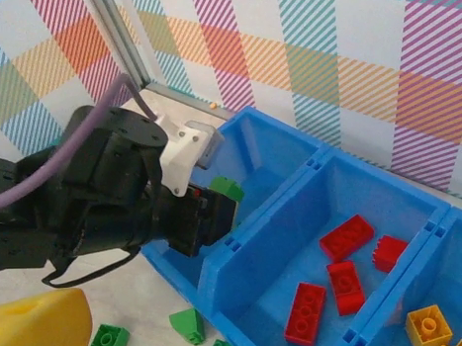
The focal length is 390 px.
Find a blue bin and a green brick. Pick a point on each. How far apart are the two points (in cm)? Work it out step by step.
Blue bin: at (250, 282), depth ≈ 44.4 cm
Green brick: at (109, 343), depth ≈ 45.1 cm
Offset across the image ≈ 18.2 cm
Depth offset = 45.1 - 44.4 = 0.7 cm
Distance = √(offset across the image² + depth offset²) = √(18.2² + 0.7²) = 18.2 cm
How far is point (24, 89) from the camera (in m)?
0.719
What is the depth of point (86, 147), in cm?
27.1
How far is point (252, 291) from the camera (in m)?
0.458
